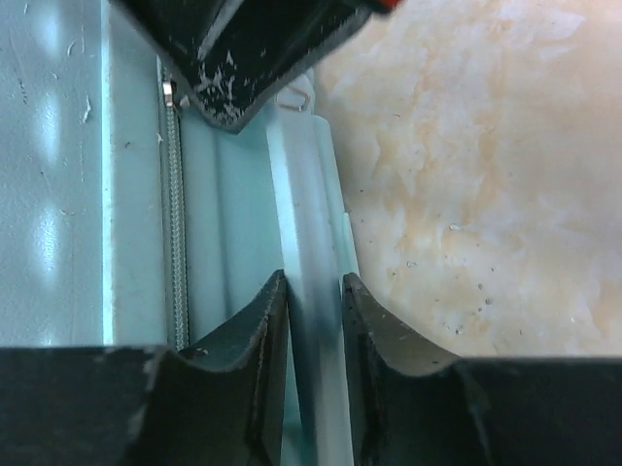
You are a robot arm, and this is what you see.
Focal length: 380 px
Prompt: delta depth pixel <308, 221> vs pixel <100, 310>?
Response: 3cm

Prompt: Along the viewing direction, how far away is pixel <69, 40>?
Response: 13cm

Prompt: If I'm looking through this camera, how far away is pixel <299, 137>?
Response: 15cm

Prompt: Need depth of pixel <291, 422> from the camera.
Response: 13cm

Prompt: Determine the distance from pixel <392, 245> to pixel <69, 40>.
Response: 16cm

Prompt: i need the depth for pixel <392, 245>
Response: 20cm

